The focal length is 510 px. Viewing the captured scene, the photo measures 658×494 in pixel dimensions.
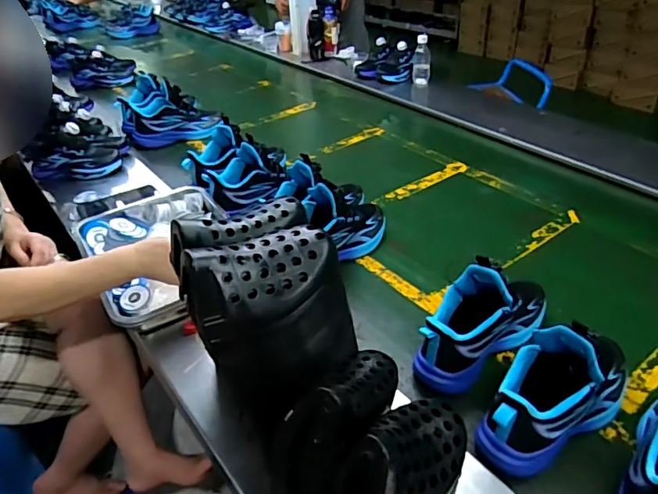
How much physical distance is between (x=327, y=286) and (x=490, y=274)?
26.5cm

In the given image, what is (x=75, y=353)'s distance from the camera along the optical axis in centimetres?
88.7

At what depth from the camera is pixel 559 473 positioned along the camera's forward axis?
0.609 metres

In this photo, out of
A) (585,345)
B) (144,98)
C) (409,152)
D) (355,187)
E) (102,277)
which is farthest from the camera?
(144,98)

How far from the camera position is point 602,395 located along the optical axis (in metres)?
0.649

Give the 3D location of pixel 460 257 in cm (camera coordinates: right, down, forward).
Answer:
(25.3, 2.0, 98.4)

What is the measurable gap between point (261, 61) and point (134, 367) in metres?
1.760

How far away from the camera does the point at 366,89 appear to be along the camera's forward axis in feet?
6.171

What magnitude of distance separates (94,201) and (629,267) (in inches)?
44.47

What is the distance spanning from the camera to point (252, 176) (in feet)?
3.492

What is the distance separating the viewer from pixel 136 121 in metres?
1.446

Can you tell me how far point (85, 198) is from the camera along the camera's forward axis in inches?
46.86

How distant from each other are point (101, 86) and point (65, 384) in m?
1.476

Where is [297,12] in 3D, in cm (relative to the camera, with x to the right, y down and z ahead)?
(-13.3, -98.3, 214.8)

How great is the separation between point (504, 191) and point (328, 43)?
126.2cm

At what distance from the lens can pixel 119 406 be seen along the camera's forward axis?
0.933 metres

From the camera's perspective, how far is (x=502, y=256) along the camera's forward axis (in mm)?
982

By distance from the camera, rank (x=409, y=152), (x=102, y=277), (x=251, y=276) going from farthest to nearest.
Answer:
(x=409, y=152) > (x=102, y=277) > (x=251, y=276)

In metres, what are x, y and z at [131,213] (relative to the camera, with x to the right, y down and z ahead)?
(-0.401, -0.068, 1.039)

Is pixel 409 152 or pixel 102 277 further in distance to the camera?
pixel 409 152

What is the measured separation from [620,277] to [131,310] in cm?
80.9

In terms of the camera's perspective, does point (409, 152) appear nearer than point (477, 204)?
No

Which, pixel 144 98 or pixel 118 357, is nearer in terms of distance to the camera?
pixel 118 357
